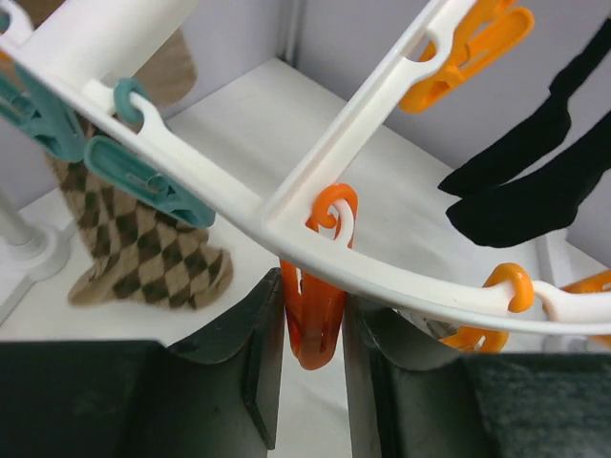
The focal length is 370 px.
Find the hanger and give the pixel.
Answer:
(192, 167)

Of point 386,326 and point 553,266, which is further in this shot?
point 553,266

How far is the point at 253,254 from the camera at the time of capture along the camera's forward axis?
0.448 meters

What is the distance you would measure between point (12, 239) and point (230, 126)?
0.993 ft

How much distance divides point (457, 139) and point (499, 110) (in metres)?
0.076

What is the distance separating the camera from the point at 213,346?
0.238 ft

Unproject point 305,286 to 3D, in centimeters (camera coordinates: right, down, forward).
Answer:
(-0.1, 1.7, 10.9)

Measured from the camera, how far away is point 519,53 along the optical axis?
448mm

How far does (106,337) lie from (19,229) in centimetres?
13.6

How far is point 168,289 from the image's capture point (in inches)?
14.49

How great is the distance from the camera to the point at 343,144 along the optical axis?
0.090 metres

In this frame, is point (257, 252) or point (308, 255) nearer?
point (308, 255)

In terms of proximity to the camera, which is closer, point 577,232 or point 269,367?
point 269,367

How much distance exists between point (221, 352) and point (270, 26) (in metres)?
0.635

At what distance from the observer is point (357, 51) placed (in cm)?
57.5

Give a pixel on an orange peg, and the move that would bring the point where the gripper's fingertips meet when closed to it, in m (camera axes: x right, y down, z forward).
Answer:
(315, 309), offset (0.001, 0.005, -0.036)

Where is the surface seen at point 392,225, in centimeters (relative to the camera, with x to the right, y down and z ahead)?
(11.0, -0.5, 49.9)

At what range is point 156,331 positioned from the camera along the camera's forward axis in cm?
38.8

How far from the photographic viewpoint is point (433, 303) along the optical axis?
0.085 metres
